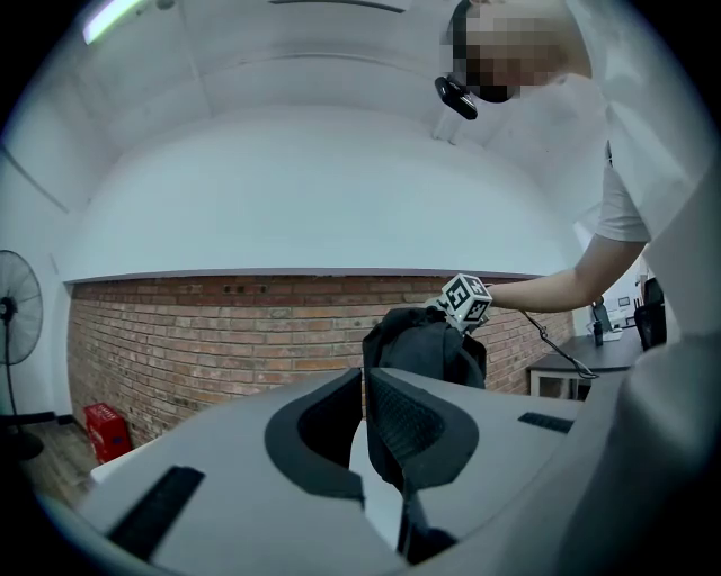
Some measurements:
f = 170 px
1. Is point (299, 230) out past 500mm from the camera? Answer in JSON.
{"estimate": true}
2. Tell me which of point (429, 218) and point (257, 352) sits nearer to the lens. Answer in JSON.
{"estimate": "point (257, 352)"}
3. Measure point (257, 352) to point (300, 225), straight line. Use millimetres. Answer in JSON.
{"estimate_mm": 621}
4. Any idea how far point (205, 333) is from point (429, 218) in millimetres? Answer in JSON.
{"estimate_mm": 1336}
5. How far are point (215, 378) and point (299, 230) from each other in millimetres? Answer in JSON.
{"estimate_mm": 818}
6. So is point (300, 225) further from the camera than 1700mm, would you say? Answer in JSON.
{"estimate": false}
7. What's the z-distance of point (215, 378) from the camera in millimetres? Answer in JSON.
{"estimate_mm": 599}
